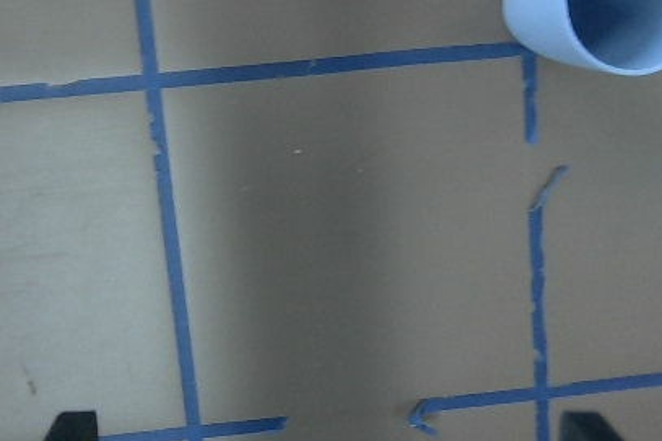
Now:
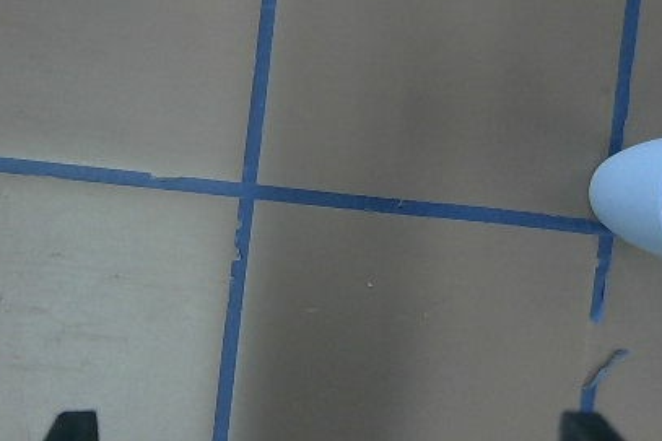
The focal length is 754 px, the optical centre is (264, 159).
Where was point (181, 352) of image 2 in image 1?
[121, 254]
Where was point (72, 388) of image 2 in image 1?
[24, 310]
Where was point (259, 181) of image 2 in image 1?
[161, 69]
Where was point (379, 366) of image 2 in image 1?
[321, 229]
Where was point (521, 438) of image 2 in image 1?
[471, 269]
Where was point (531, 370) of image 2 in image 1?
[470, 202]
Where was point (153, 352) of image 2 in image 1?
[94, 260]
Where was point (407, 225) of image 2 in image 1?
[323, 84]
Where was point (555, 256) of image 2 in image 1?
[479, 85]
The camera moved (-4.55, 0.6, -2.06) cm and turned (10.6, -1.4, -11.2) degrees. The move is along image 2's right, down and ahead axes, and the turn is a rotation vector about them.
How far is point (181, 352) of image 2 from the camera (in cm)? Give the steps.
Match in image 1: (121, 254)
Lens distortion: small
Without the rotation = (121, 254) rotated by (-10.6, 1.4, 11.2) degrees = (105, 370)
Disparity in x = 105 - 181 = -76 px
Pixels from centre = 105 - 264 = -159 px
Depth = (focal length · move right - pixels from centre · move ahead) / disparity = (754 · (-4.55) - (-159) · (-2.06)) / (-76) = (-3430.7 - 327.54) / (-76) = -3758.24 / (-76) = 49.5 cm
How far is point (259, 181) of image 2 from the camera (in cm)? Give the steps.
Match in image 1: (161, 69)
Lens distortion: small
Without the rotation = (161, 69) rotated by (-10.6, 1.4, 11.2) degrees = (186, 192)
Disparity in x = 186 - 259 = -73 px
Pixels from centre = 186 - 264 = -78 px
Depth = (focal length · move right - pixels from centre · move ahead) / disparity = (754 · (-4.55) - (-78) · (-2.06)) / (-73) = (-3430.7 - 160.68) / (-73) = -3591.38 / (-73) = 49.2 cm
